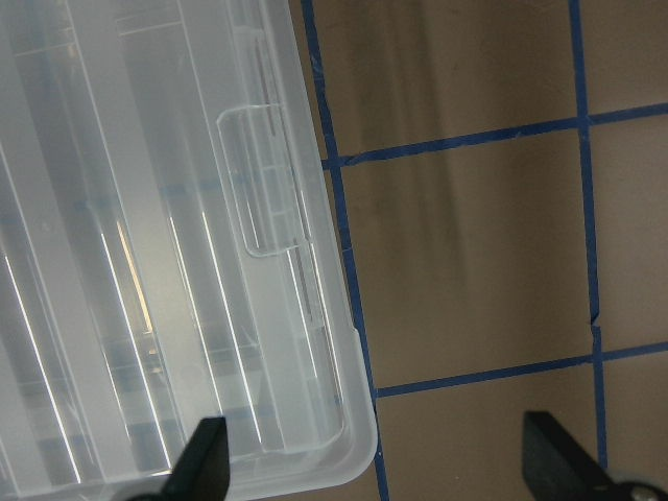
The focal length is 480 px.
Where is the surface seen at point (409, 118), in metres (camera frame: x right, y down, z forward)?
(0.065, -0.120, 0.450)

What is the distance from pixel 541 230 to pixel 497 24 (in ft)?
0.644

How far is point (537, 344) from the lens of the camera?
19.48 inches

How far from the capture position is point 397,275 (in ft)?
1.567

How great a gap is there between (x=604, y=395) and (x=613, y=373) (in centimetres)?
2.6

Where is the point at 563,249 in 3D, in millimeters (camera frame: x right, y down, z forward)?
(220, 3, 477)

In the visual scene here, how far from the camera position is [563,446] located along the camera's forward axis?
0.123 meters

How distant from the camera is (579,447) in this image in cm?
12.2

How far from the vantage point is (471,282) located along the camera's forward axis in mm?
481

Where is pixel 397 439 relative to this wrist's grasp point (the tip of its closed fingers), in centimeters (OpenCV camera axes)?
(4.9, 14.4, 35.2)

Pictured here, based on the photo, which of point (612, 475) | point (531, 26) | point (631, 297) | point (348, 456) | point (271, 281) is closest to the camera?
point (348, 456)

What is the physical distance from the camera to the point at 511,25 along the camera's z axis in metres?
0.437

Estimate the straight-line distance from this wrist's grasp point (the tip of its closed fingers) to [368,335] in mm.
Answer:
333

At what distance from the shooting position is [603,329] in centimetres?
49.3

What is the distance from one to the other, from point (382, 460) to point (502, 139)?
353 millimetres

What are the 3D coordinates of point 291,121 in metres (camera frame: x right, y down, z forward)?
(-0.029, -0.076, 0.292)

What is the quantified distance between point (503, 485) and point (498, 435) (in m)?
0.062

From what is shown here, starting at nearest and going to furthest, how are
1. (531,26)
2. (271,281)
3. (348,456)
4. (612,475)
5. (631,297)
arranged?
(348,456) < (271,281) < (531,26) < (631,297) < (612,475)

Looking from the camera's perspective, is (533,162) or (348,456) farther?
(533,162)

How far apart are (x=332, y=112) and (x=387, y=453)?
35.6cm

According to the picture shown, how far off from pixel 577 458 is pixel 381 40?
40.0 centimetres

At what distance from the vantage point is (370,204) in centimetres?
46.4

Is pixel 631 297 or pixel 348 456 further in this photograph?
pixel 631 297

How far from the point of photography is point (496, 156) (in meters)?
0.458

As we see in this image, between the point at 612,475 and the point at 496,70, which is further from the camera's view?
the point at 612,475

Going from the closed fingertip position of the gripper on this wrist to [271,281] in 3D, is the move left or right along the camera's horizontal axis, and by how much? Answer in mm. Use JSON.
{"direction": "left", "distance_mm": 62}

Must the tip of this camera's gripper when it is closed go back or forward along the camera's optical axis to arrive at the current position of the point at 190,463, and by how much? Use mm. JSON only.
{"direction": "back", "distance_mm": 42}
